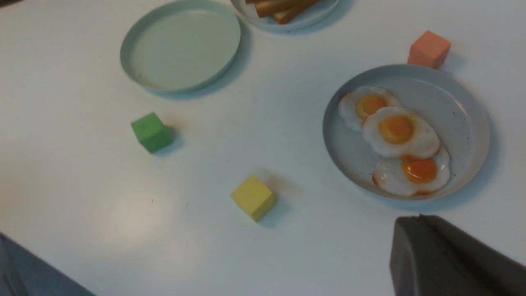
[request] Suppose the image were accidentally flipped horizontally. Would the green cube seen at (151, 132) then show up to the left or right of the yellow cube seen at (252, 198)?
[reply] Right
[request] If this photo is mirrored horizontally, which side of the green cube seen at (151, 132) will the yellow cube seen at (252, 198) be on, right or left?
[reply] Left
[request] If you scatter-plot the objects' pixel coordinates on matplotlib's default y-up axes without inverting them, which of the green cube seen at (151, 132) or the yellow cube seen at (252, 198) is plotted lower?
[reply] The green cube
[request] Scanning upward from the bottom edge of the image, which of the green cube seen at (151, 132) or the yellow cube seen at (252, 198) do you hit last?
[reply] The green cube
